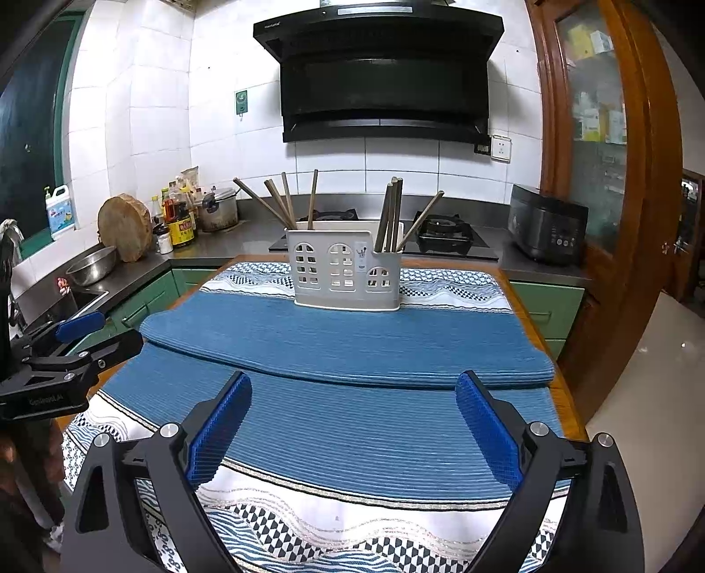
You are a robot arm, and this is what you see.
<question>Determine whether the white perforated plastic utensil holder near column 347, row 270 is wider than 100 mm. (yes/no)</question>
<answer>yes</answer>
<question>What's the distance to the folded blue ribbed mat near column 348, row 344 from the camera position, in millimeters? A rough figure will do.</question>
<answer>The camera is 395 mm from the folded blue ribbed mat near column 348, row 344.</answer>
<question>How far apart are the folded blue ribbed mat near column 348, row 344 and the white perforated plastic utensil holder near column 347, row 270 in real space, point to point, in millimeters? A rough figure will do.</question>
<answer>About 123 mm apart.</answer>
